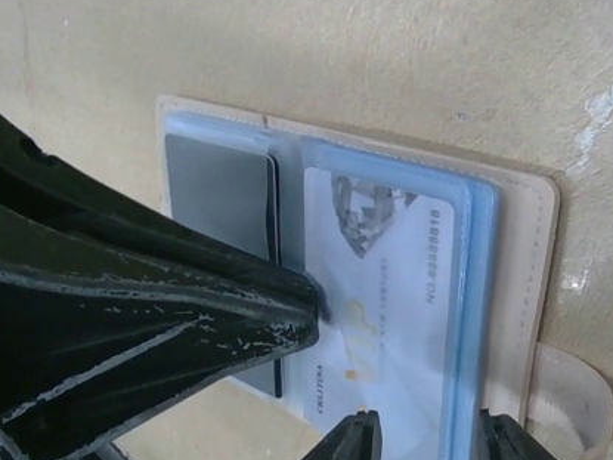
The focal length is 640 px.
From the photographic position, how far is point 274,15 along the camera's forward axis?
20.2 centimetres

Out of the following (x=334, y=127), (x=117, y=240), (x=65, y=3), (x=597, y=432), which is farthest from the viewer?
(x=65, y=3)

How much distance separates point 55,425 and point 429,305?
0.325 ft

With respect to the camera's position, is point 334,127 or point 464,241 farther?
point 334,127

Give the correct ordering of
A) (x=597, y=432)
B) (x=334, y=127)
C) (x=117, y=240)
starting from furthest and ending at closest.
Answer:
1. (x=334, y=127)
2. (x=117, y=240)
3. (x=597, y=432)

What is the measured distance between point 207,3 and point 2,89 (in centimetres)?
18.6

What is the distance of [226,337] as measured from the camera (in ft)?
0.58

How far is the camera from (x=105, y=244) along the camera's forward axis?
0.514 feet

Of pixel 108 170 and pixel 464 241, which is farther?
pixel 108 170

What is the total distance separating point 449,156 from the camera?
162 mm

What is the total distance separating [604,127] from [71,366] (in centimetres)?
13.4

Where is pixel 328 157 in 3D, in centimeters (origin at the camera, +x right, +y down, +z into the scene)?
(0.7, -2.0, 18.5)

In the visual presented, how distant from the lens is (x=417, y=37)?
164 millimetres

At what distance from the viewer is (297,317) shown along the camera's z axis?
180mm

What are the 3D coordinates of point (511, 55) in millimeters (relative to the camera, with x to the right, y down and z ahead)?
(47, -40, 144)

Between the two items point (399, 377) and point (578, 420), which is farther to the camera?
point (399, 377)

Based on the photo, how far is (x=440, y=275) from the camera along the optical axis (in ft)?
0.53

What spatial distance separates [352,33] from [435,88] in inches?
1.24

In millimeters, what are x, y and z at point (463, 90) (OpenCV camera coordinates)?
(38, -34, 156)

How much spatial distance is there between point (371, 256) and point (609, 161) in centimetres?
7.1

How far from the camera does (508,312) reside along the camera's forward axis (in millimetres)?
155

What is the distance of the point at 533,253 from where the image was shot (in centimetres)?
14.8

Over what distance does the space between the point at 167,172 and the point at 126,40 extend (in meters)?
0.06
